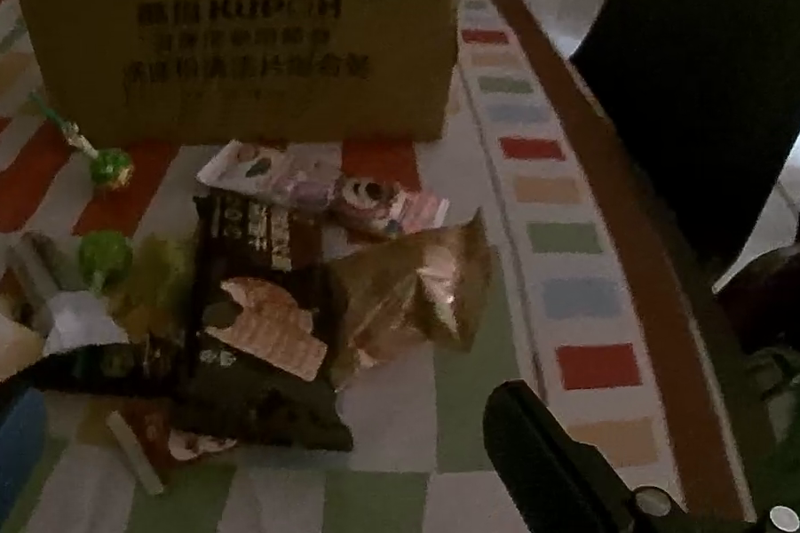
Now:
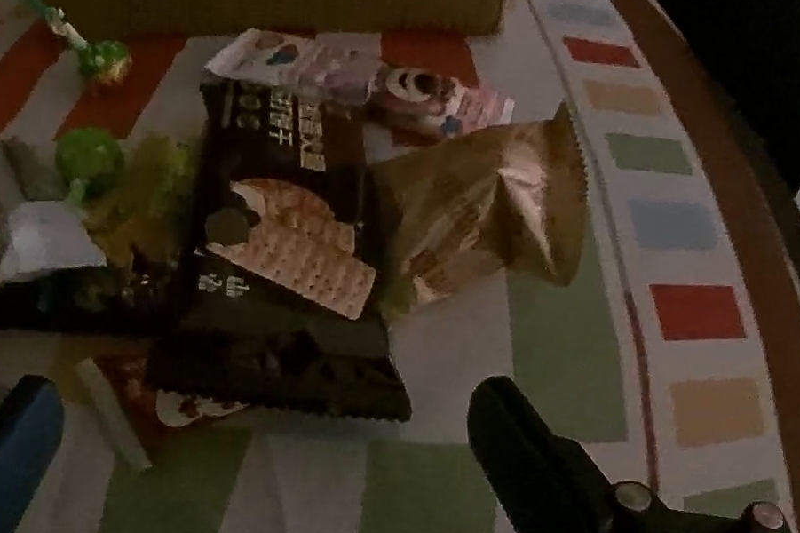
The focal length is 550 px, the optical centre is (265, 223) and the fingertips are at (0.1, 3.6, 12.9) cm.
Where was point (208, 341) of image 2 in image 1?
[205, 398]
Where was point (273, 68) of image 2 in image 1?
[251, 179]
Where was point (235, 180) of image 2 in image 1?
[223, 280]
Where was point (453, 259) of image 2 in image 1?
[385, 336]
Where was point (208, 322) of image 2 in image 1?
[205, 385]
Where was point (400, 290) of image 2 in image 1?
[347, 358]
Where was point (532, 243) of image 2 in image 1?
[441, 324]
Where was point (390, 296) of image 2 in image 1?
[339, 363]
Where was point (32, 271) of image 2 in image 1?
[72, 347]
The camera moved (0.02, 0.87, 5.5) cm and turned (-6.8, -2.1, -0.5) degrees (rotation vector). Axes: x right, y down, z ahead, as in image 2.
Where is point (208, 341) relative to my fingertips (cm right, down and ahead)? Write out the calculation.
In image 1: (205, 398)
Lens distortion: too large to triangulate
Estimated depth ≈ 12.1 cm
Right of the camera = (x − centre x) × depth ÷ focal length = (208 − 265) × 12.1 ÷ 550 = -1.3 cm
Down from the camera = (y − centre y) × depth ÷ focal length = (341 − 223) × 12.1 ÷ 550 = 2.6 cm
From the fingertips = (right, down, depth) − fingertips = (-1.3, 2.6, 12.1) − (0.1, 3.6, 12.9) = (-1.4, -1.0, -0.8) cm
Between the fingers? maybe
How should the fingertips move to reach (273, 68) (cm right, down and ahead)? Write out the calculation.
In image 1: (251, 179)
Lens distortion: too large to triangulate
Estimated depth ≈ 22.4 cm
Right of the camera ≈ 0.3 cm
Down from the camera ≈ -6.5 cm
From the fingertips = (right, down, depth) − fingertips = (0.3, -6.5, 22.4) − (0.1, 3.6, 12.9) = (0.2, -10.1, 9.5) cm
Between the fingers? no
